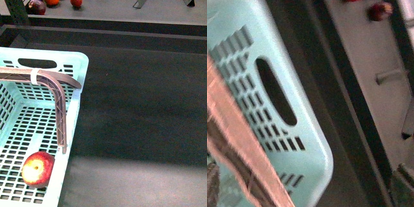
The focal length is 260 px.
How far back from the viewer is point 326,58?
719 mm

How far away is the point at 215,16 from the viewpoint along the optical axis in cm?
32.9

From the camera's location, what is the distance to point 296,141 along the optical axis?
1.286 feet

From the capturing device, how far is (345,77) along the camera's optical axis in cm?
84.6

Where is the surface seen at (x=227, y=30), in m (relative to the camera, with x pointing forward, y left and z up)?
(0.346, 0.113, 0.100)

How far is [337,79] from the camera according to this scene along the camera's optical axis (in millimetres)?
730

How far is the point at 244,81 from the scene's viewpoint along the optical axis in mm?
381

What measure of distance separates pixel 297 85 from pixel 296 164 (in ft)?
0.430

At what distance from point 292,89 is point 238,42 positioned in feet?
0.333

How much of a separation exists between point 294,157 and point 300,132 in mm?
52

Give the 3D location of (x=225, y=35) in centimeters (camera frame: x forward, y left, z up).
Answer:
(35.5, 12.0, 9.6)

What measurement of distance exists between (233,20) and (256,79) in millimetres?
85

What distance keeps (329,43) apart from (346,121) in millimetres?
250

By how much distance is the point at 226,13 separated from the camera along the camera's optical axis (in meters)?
0.322

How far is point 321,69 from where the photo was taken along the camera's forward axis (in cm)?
73.8

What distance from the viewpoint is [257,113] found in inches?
15.91

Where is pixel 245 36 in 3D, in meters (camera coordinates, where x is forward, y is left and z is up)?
(0.344, 0.088, 0.091)
